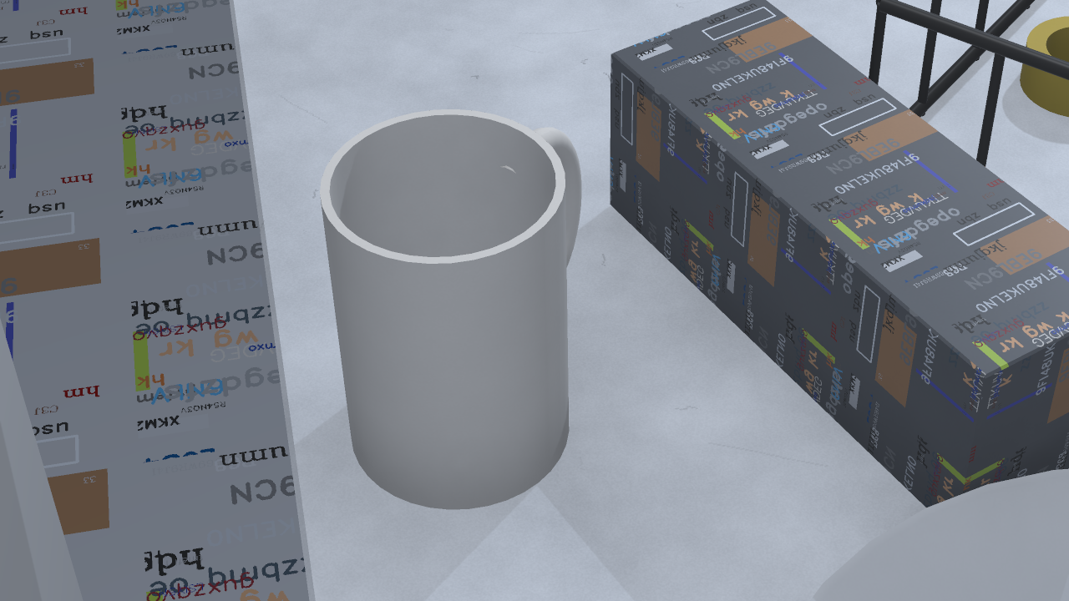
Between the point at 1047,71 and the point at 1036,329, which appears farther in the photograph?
the point at 1047,71

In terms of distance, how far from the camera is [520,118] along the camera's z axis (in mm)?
788

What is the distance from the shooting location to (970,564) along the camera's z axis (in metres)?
0.58

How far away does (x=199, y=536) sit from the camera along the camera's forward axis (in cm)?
160.0

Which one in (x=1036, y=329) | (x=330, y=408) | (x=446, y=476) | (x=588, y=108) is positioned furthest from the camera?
(x=588, y=108)

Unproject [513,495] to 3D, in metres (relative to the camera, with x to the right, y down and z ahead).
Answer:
(-0.007, 0.066, 0.631)

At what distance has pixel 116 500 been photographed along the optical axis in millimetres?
1633

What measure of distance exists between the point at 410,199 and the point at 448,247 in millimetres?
27

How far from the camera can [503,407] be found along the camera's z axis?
0.60 meters

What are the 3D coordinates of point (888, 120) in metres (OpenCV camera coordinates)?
(0.125, -0.063, 0.660)

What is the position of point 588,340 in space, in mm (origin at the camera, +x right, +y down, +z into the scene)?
(20, 15, 687)

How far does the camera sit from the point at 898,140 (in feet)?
2.14

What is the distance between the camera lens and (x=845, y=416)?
25.44 inches

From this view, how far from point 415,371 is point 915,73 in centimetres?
32.1

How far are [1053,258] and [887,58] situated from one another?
9.06 inches

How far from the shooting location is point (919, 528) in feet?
1.92

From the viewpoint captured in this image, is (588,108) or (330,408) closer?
(330,408)

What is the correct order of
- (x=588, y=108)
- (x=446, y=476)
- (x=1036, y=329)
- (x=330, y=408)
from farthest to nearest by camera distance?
(x=588, y=108), (x=330, y=408), (x=446, y=476), (x=1036, y=329)

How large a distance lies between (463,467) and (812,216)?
0.14m

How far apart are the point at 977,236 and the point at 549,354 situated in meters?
0.15

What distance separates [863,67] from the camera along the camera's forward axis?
2.656 ft

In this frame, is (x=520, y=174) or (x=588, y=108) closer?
(x=520, y=174)
